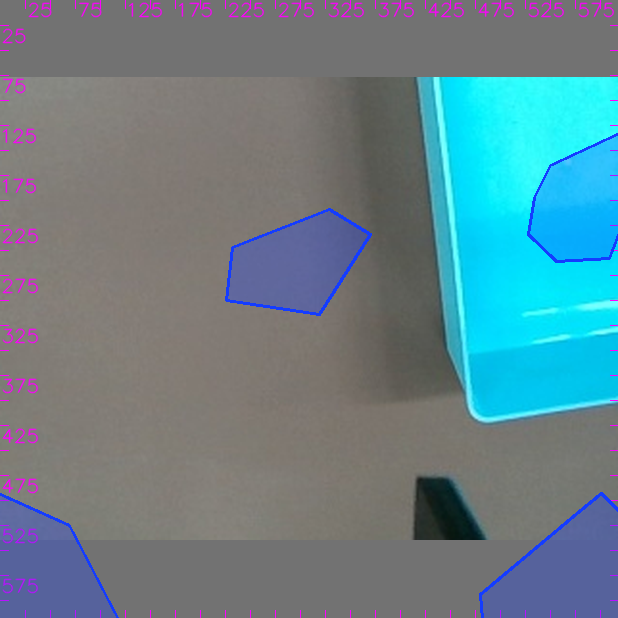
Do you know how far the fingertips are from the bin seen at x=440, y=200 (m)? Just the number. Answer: 0.414
